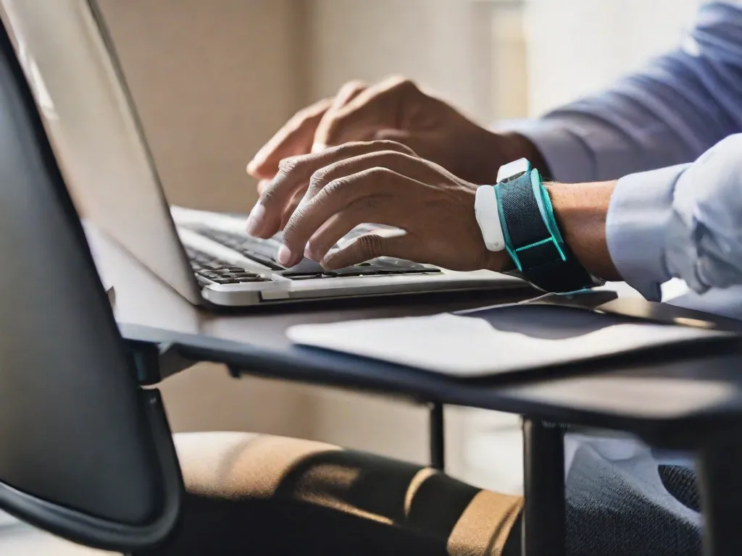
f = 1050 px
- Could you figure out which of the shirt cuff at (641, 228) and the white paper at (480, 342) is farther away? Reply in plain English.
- For the shirt cuff at (641, 228) versus the white paper at (480, 342), the deeper object is the shirt cuff.
